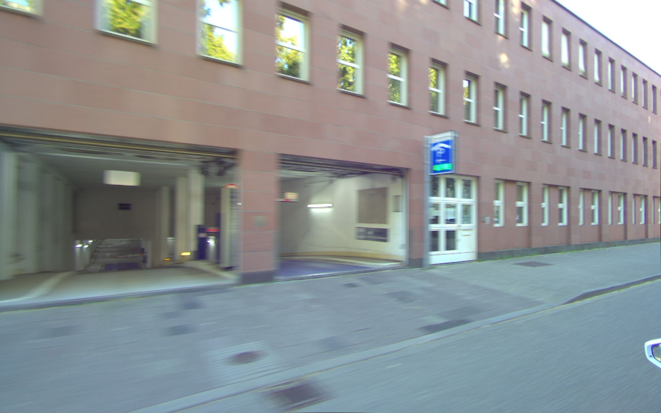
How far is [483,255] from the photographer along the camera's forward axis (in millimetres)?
10604

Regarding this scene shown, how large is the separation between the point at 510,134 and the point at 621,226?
35.3 ft

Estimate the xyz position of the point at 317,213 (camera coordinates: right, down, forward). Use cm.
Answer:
(-61, 16, 1313)

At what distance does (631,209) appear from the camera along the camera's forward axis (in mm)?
17984

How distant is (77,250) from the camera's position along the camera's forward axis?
76.7 feet

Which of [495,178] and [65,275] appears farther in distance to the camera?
[495,178]

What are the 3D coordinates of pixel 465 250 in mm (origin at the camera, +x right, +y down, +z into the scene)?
(4093, 1240, 10444)

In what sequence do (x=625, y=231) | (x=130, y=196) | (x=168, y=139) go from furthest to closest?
(x=130, y=196) → (x=625, y=231) → (x=168, y=139)

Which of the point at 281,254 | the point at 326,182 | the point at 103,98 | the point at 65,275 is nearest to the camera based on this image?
the point at 103,98

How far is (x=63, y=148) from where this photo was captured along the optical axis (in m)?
8.27

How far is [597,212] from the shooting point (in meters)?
15.4

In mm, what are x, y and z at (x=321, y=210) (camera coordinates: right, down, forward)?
(-430, 38, 12910)

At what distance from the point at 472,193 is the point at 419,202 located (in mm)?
2610

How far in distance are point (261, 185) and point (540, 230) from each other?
36.8 feet

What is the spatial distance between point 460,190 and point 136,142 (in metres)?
8.81

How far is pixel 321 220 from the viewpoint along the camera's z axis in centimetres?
1293

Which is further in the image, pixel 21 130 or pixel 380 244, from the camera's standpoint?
pixel 380 244

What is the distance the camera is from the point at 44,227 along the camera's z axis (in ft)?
38.9

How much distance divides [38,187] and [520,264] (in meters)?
15.6

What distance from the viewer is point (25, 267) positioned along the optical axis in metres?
9.33

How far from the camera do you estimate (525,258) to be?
1065 centimetres

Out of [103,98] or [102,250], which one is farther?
[102,250]

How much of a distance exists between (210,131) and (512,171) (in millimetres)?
9921
